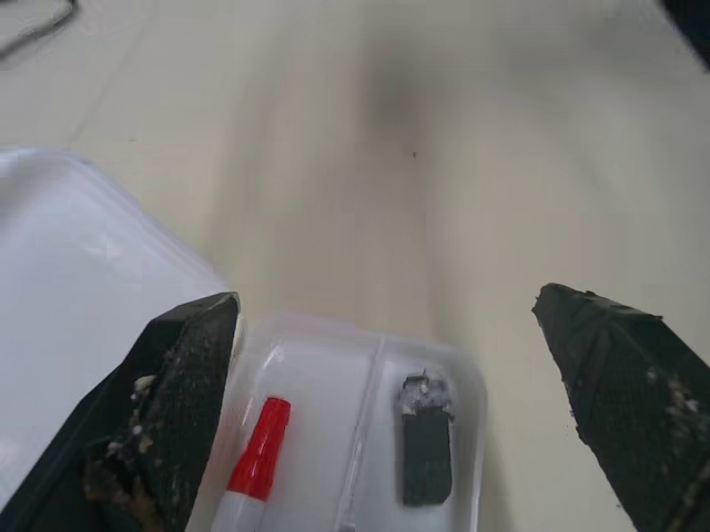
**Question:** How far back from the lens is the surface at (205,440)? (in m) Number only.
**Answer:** 0.077

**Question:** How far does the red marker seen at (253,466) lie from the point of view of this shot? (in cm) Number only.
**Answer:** 14.9

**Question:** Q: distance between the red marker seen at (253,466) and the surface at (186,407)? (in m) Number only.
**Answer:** 0.092

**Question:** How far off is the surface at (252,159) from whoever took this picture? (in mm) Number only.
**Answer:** 255

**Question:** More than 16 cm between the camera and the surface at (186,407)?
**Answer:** Nope.

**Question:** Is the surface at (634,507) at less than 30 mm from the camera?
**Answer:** Nope.

